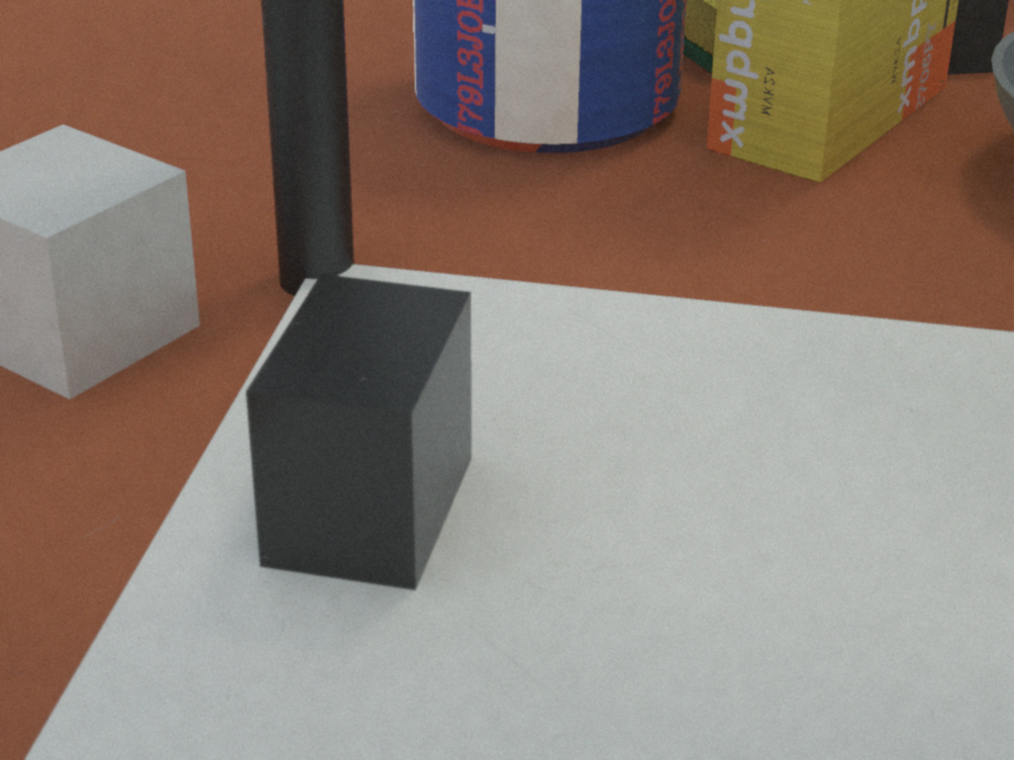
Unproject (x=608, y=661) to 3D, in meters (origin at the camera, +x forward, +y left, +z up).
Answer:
(0.363, -0.020, -0.056)

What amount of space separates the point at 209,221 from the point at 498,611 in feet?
0.66

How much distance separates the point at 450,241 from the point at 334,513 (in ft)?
0.54

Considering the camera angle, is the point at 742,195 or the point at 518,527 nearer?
the point at 518,527

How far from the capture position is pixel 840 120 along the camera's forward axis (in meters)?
0.55

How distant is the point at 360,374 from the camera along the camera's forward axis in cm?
36.9

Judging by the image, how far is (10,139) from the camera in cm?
57.8

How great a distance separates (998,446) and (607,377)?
0.09 meters

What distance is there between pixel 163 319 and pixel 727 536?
162mm

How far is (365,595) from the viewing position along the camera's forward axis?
37.9 cm

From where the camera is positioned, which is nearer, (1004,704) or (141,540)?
(1004,704)

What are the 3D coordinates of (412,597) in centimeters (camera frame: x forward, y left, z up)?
(37.9, 2.0, -4.5)

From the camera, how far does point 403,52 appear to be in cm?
64.0

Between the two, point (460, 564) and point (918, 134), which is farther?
point (918, 134)

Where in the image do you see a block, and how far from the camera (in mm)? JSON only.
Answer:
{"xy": [90, 259], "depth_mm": 442}

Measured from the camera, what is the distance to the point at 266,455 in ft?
1.22

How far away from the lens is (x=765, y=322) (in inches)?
18.69

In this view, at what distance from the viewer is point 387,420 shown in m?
0.36
